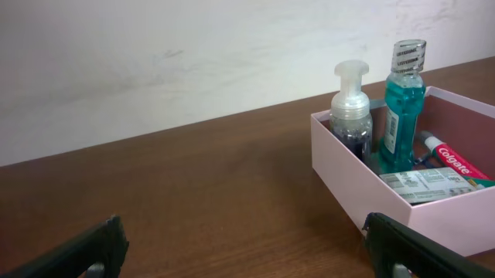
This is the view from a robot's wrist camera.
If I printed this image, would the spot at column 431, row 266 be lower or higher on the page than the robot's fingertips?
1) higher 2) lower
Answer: 2
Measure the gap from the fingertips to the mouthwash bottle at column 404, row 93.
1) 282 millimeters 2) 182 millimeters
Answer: 1
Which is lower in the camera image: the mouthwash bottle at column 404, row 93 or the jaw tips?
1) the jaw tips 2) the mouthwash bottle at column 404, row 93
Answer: 1
